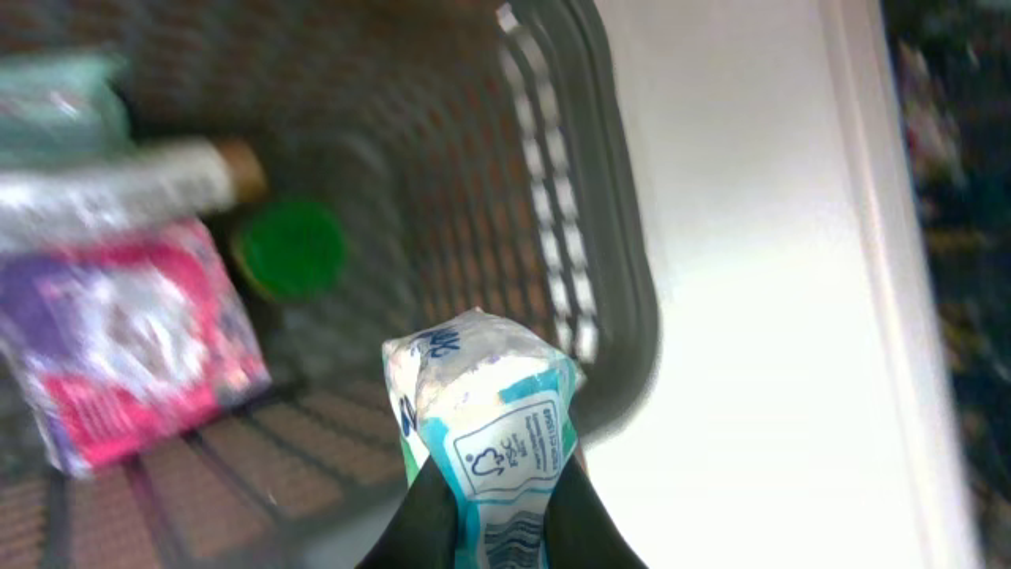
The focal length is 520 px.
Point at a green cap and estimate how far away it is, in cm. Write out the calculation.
Position in the image: (288, 248)
Endpoints: (238, 269), (339, 229)
Apparent size = √((339 − 238)² + (269 − 229)²) = 109 px
True size ≈ 7.5 cm
Distance from the camera = focal length × true size ÷ apparent size = 520 × 7.5 ÷ 109 = 35.8 cm
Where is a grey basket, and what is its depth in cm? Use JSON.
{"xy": [608, 237], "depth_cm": 35.4}
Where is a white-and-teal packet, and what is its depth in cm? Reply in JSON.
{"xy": [482, 397], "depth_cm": 7.4}
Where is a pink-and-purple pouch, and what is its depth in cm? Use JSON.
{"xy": [135, 339], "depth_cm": 31.2}
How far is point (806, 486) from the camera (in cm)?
50.0
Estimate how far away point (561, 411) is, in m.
0.077
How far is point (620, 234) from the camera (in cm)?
35.1
